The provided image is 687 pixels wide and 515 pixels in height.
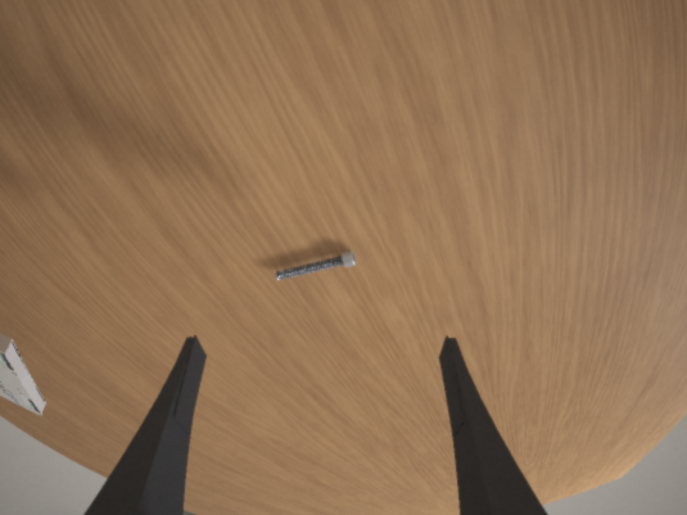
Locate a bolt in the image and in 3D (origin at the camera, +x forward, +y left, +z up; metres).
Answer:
(319,265), at (0.149, 0.010, -0.003)

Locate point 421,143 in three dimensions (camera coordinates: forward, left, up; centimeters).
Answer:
(11.8, -2.5, 3.7)

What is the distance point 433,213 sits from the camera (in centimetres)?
13.7

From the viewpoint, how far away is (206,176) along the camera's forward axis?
12.6cm

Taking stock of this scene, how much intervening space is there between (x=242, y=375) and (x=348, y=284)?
10.3cm

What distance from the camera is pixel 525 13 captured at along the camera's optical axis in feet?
0.284

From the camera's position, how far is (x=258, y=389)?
22.8cm

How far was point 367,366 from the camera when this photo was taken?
8.15 inches

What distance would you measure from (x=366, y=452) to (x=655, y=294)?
0.263 metres

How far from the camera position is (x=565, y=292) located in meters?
0.168

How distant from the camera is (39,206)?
0.132 meters

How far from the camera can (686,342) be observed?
220 millimetres

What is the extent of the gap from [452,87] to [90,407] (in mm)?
373

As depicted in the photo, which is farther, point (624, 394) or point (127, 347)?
point (624, 394)

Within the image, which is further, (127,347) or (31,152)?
(127,347)

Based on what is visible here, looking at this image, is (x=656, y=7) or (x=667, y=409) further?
(x=667, y=409)

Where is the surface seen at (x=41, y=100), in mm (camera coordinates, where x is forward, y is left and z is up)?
(101, 112, 56)

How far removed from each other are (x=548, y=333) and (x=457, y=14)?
17.4 cm
